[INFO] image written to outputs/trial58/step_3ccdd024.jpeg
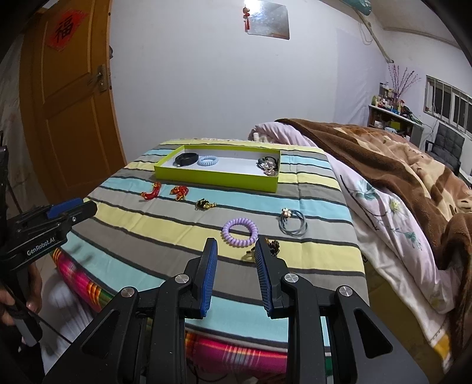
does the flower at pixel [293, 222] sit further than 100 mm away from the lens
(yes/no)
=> Yes.
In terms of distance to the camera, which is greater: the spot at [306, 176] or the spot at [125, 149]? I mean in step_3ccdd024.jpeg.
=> The spot at [125, 149].
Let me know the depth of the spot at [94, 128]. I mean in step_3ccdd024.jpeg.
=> 851 mm.
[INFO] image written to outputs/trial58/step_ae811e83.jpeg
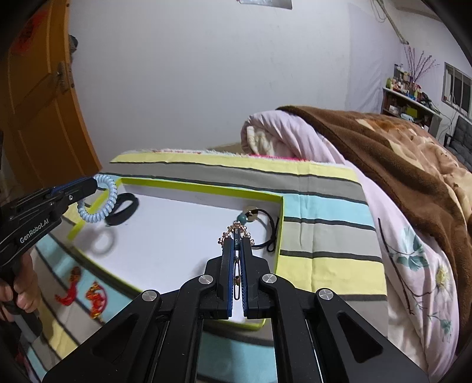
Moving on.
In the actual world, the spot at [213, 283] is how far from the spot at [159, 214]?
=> 199 mm.
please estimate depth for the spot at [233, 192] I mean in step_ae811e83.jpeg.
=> 233 mm.
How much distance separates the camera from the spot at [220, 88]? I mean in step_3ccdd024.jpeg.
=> 1244 mm.
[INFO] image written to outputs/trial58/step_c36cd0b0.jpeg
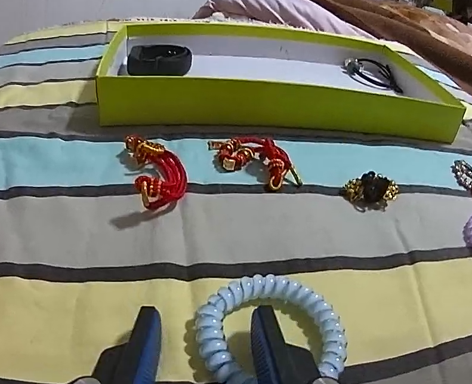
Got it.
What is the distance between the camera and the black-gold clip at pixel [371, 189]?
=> 191 mm.
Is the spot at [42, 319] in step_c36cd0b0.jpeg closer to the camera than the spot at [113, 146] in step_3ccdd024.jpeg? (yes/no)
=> Yes.
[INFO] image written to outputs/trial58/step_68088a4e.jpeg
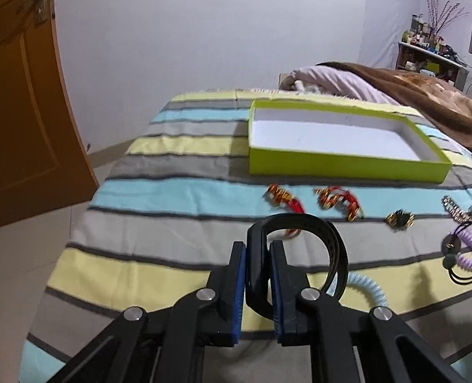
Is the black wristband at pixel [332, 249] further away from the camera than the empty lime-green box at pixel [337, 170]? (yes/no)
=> No.
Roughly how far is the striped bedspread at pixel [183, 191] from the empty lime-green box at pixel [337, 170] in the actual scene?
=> 167 mm.
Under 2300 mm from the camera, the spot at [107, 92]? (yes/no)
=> Yes.
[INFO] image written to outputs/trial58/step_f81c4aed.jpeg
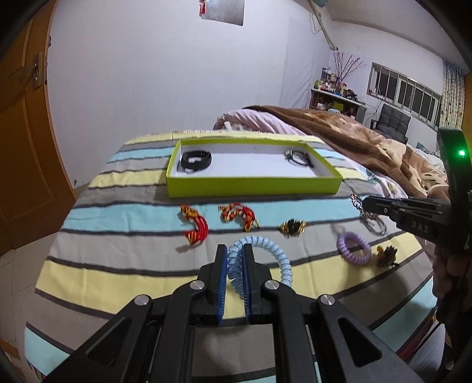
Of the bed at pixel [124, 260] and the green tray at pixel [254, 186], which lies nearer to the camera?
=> The bed.
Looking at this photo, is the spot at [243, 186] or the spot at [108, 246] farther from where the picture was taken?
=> The spot at [243, 186].
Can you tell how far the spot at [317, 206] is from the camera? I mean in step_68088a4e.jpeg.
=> 221 mm.
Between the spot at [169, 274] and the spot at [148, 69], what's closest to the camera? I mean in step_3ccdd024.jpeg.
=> The spot at [169, 274].
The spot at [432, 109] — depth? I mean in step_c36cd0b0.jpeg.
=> 246 mm.
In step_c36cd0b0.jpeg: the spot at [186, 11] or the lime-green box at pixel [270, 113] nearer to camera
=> The lime-green box at pixel [270, 113].
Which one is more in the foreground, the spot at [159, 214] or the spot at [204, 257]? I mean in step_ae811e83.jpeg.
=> The spot at [204, 257].
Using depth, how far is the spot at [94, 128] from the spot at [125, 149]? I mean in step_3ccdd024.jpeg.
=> 450 mm.
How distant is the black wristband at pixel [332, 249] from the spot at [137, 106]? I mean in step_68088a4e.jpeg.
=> 1277 mm.
